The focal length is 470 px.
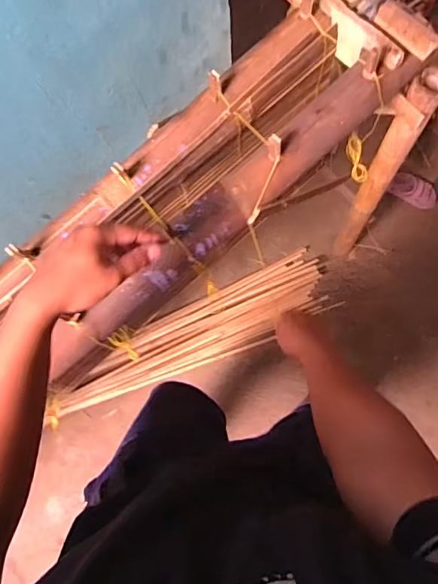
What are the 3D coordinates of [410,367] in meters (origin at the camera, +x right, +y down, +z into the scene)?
(0.626, 0.247, 1.528)

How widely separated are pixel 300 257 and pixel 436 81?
2.833 ft

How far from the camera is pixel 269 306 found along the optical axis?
1.547m

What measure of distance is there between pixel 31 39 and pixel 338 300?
1.154 meters

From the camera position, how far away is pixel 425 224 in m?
1.580

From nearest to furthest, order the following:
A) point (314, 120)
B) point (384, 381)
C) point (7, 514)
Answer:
point (7, 514), point (314, 120), point (384, 381)

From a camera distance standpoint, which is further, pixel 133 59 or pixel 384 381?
pixel 384 381

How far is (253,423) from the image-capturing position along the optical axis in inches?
62.47

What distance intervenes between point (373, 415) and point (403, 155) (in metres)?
0.577

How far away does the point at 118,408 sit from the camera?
5.022 ft

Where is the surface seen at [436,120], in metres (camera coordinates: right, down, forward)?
(0.734, -0.580, 1.575)

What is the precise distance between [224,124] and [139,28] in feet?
1.080

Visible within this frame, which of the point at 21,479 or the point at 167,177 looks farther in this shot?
the point at 167,177

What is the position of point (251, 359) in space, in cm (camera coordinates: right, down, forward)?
(11.0, 22.6, 157.1)

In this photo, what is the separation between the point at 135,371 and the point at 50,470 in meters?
0.392

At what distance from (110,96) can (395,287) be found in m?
1.085

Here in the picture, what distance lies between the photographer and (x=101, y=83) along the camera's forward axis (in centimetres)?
91.4

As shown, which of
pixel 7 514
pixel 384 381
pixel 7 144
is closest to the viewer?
pixel 7 514

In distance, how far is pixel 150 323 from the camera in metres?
1.497

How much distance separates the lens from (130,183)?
27.71 inches

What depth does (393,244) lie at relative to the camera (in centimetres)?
157.4

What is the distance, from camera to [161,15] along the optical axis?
2.851ft
